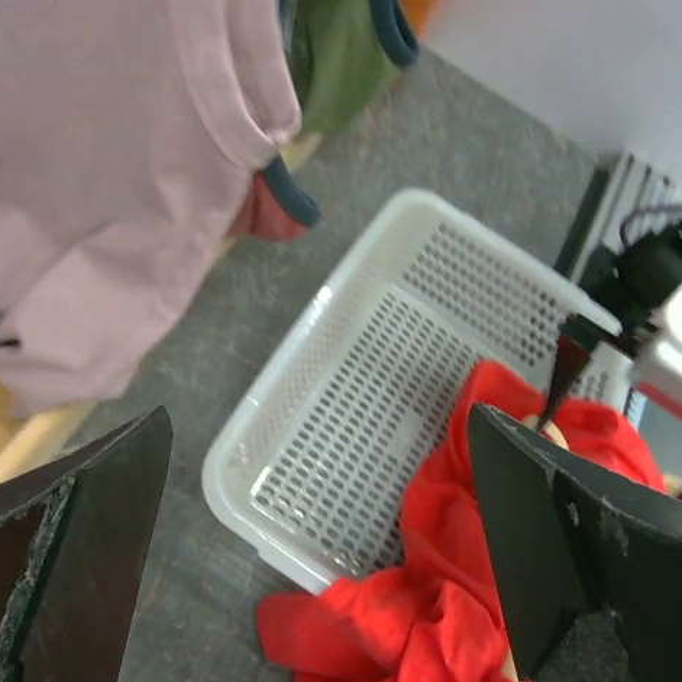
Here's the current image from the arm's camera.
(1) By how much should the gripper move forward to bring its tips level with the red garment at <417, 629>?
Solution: Depth-wise, along the approach, the red garment at <417, 629> lies in front of the fingers by 8 millimeters.
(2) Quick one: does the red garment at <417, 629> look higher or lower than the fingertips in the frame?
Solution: The red garment at <417, 629> is lower in the frame.
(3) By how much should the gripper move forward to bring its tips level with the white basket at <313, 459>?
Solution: Depth-wise, along the approach, the white basket at <313, 459> lies in front of the fingers by 157 millimeters.
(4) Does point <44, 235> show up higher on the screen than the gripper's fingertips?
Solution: Yes.
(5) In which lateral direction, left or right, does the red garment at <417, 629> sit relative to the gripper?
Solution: To center on the red garment at <417, 629>, the arm must translate right.
